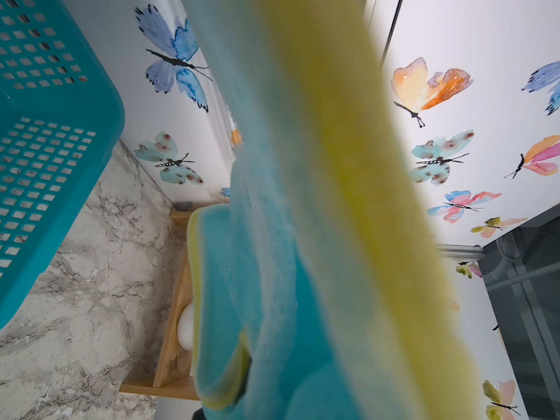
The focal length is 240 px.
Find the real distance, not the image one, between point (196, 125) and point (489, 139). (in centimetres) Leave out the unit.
53.0

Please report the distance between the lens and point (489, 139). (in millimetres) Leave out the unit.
427

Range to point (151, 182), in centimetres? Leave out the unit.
53.0

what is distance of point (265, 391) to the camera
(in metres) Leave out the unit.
0.064

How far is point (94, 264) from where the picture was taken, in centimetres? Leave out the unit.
38.8

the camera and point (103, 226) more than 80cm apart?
no

